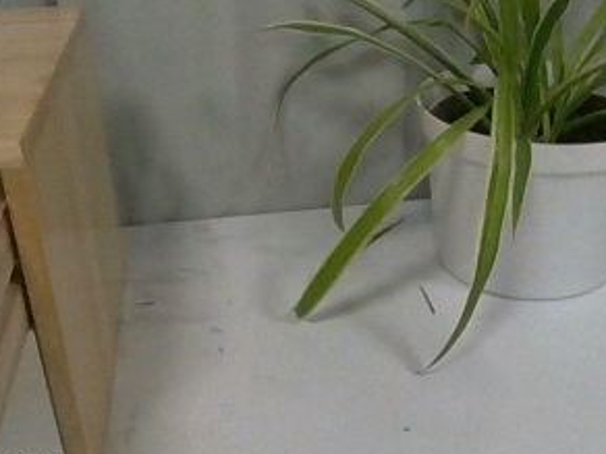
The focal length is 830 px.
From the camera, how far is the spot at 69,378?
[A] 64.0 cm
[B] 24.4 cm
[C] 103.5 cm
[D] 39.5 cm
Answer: [D] 39.5 cm
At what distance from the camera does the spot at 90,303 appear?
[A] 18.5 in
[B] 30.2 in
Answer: [A] 18.5 in
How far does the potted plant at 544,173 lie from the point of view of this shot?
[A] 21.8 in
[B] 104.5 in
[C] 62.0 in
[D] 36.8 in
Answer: [A] 21.8 in
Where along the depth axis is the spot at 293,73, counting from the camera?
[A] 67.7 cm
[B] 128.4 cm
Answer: [A] 67.7 cm
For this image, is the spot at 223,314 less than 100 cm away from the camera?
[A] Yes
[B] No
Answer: [A] Yes
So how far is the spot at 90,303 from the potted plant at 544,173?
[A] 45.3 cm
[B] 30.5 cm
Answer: [B] 30.5 cm
